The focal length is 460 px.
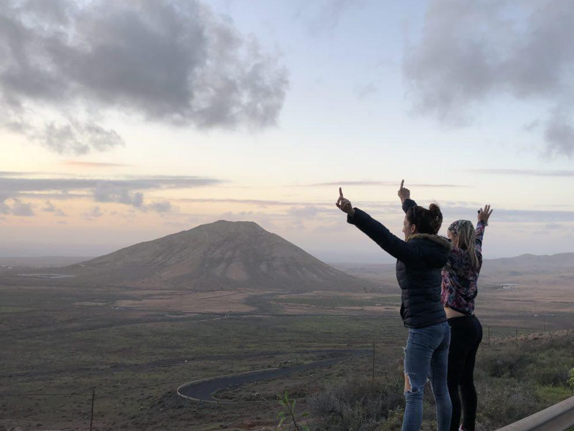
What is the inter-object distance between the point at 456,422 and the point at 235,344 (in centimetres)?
5967

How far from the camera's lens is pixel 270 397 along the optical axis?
28872 millimetres

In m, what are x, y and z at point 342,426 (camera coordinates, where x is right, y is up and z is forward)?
(0.84, -3.20, 6.81)

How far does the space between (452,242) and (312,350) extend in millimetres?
51669

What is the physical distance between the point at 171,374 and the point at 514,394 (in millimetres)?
38242

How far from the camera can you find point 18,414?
93.0ft

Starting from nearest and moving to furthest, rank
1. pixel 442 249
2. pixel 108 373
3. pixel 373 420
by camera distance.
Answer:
pixel 442 249 < pixel 373 420 < pixel 108 373

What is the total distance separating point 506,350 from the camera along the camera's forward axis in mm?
19212

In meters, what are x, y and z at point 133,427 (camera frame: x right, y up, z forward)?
(-7.77, -10.81, 23.33)

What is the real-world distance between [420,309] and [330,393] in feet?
28.2

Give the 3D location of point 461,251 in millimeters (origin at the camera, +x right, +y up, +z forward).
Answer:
(1579, -332, 4080)

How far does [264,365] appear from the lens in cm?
4448

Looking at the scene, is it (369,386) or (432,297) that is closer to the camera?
(432,297)

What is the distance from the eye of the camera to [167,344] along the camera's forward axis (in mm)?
61025

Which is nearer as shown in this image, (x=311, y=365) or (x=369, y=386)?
(x=369, y=386)

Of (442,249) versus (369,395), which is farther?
(369,395)

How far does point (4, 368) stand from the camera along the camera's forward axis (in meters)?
45.3

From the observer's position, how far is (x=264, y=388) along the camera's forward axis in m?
32.6

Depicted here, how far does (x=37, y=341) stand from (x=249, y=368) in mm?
34271

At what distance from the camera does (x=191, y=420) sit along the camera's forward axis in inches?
943

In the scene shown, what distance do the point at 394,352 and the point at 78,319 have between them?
58360 mm

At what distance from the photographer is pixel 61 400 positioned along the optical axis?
31484 mm

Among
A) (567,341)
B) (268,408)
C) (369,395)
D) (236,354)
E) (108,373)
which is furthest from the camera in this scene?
(236,354)
